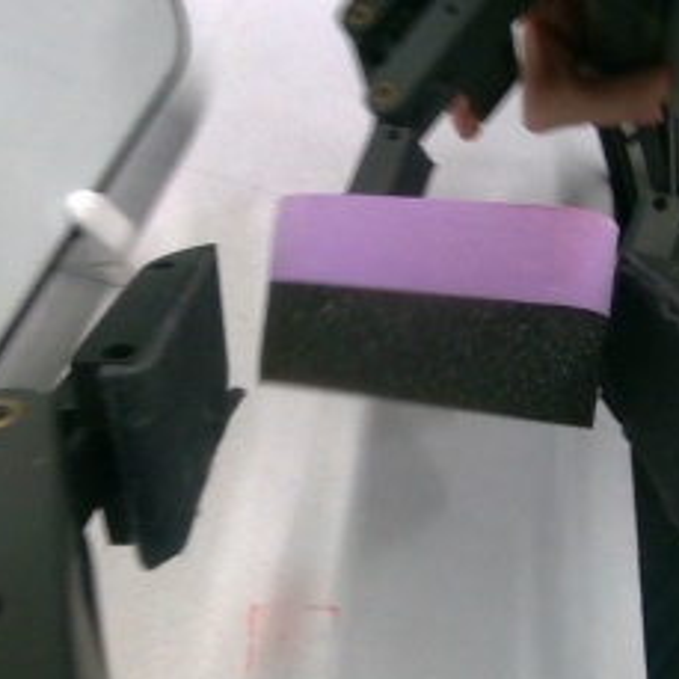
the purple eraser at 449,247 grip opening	0.014 m
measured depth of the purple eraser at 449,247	0.099 m
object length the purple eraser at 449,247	0.053 m
